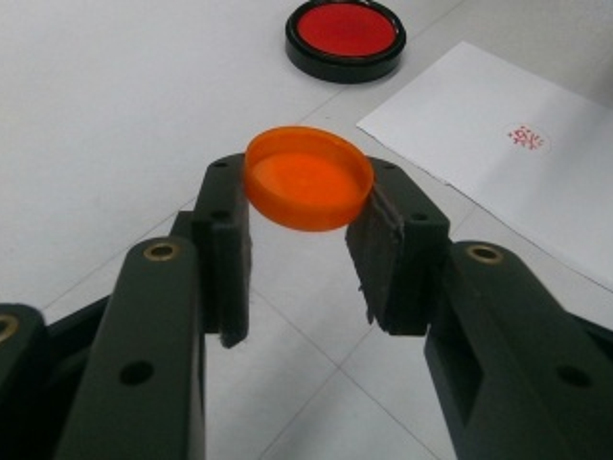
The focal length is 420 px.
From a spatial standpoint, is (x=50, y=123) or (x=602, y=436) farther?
(x=50, y=123)

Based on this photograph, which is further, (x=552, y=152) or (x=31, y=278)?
(x=552, y=152)

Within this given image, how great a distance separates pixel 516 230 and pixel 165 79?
0.618ft

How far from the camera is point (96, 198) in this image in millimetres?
172

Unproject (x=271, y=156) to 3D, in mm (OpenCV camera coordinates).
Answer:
(-7, -15, 81)

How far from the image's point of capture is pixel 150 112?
0.205m

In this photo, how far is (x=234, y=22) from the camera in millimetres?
256

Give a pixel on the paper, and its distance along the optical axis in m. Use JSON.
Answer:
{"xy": [539, 219], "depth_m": 0.188}

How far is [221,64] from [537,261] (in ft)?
0.610

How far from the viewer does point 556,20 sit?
0.928ft

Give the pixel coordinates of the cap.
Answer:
[307, 177]

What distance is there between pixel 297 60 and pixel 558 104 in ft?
0.468

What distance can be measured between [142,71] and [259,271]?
0.461ft

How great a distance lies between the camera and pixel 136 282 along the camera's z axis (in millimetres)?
63

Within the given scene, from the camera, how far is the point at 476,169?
0.662ft

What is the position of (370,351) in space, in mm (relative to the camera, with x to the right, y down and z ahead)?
(22, 42, 147)

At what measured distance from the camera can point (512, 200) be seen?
0.633ft

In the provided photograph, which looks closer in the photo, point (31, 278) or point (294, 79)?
point (31, 278)

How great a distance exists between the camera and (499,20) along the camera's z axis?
0.914 ft
